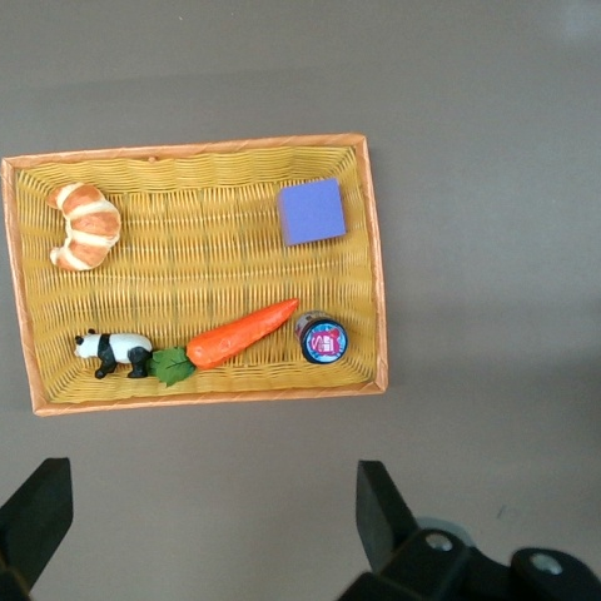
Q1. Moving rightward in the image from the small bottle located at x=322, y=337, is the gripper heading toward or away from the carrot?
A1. Away from.

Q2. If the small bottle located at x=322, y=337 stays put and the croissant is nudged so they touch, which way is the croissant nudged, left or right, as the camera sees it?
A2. Right.

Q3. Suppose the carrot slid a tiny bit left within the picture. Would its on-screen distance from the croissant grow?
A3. No.

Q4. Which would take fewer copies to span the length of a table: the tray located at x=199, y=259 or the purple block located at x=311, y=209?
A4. The tray.

